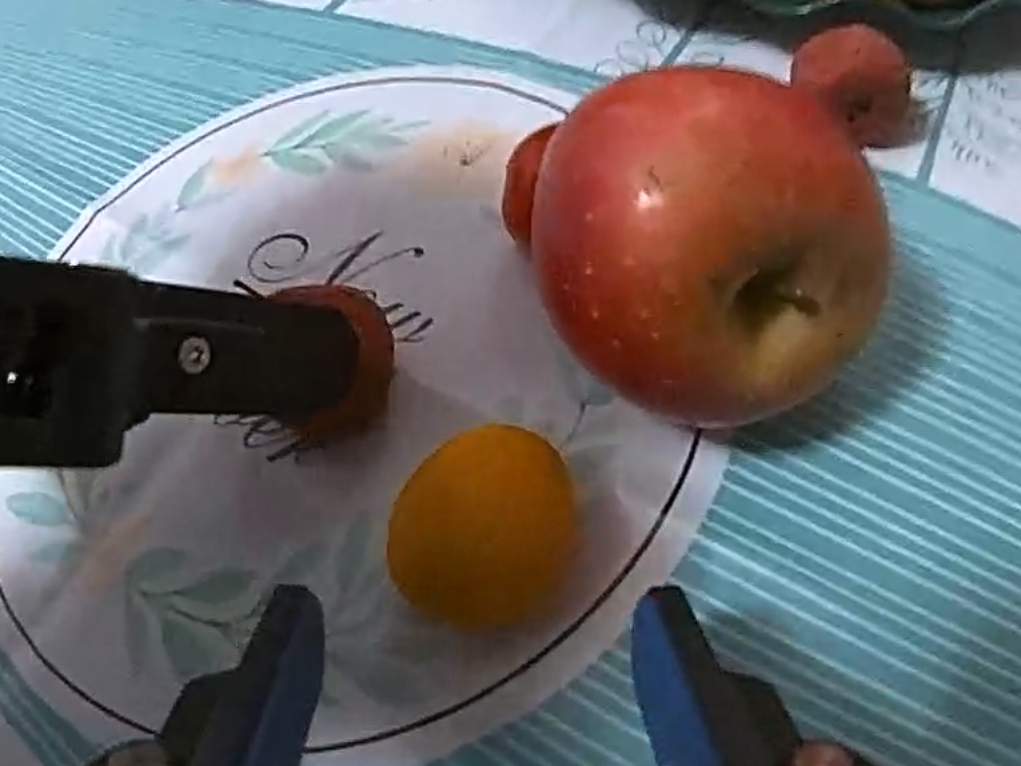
If a person has spotted the orange at (485, 525), is looking leftward in the picture the right advice for finding the apple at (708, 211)? Answer in JSON.

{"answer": "no"}

If the robot grabbed the apple when it meant to grab the orange at (485, 525), did it err to the right or left? Answer in JSON.

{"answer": "right"}

Treating the picture as a map oriented with north at the top, which is further south: the orange at (485, 525) or the apple? Answer in JSON.

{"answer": "the orange"}

Working up from the photo's lower edge, would the orange at (485, 525) be met sooner than the apple? Answer in JSON.

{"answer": "yes"}

